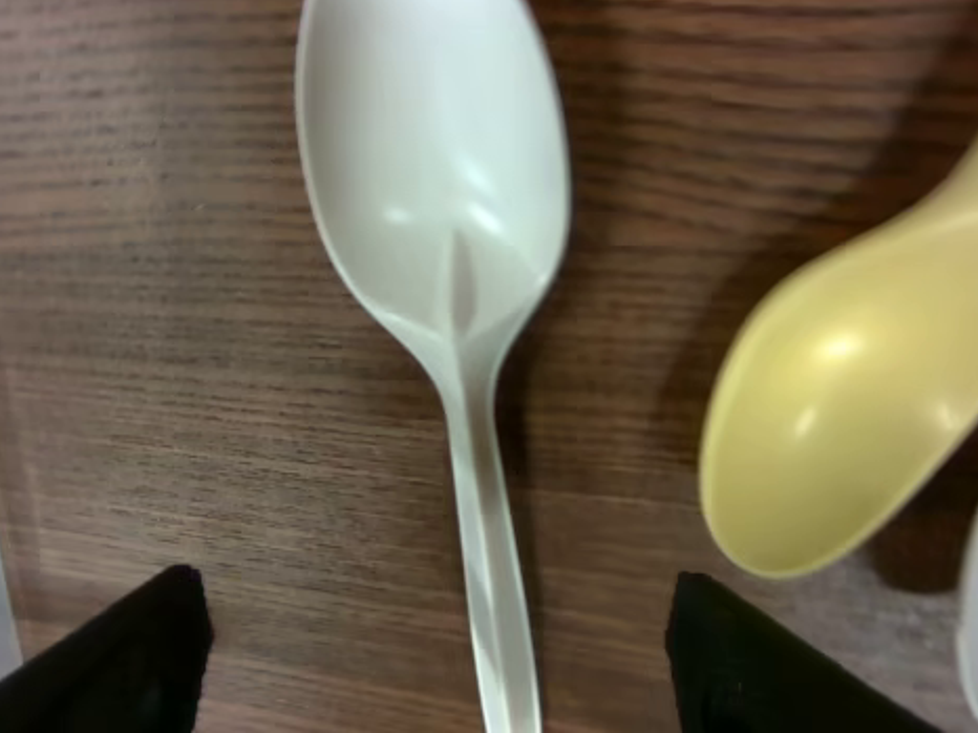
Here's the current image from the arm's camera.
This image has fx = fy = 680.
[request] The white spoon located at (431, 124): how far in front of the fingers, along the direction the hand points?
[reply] 27 mm
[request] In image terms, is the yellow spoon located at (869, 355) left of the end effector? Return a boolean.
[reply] false
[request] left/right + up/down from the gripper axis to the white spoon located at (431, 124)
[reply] left by 1 mm, up by 61 mm
